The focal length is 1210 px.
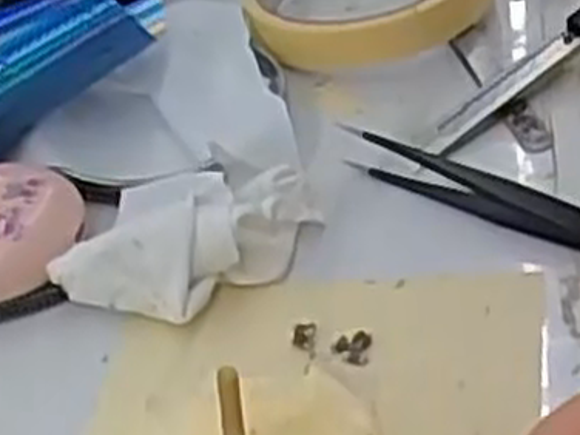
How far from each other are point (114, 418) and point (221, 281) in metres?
0.047

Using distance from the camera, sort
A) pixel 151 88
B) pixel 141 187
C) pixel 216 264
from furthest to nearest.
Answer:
1. pixel 151 88
2. pixel 141 187
3. pixel 216 264

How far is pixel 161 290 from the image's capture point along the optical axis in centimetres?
32.3

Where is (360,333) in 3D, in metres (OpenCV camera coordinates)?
(0.018, 0.030, 0.310)

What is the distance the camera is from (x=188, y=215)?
328mm

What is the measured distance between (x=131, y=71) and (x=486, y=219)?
0.137m

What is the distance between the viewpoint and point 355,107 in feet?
1.277

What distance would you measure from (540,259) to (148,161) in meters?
0.132

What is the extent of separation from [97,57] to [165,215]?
0.233 ft

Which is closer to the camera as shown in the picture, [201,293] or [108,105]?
[201,293]

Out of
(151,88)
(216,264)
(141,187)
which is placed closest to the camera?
(216,264)

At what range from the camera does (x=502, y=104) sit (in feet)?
1.211

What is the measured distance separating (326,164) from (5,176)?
0.303ft

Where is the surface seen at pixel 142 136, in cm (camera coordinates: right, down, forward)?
(-4.7, -2.6, 39.1)

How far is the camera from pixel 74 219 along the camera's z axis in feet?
1.142

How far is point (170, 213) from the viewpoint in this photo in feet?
1.073

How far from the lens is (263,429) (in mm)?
253

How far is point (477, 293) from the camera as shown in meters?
0.319

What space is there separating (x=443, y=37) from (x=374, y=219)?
0.081 metres

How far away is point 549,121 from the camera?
1.193ft

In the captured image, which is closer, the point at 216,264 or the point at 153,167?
the point at 216,264

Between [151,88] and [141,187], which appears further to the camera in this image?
[151,88]

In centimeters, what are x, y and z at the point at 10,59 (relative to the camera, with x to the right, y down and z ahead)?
(-8.2, -4.7, 36.2)
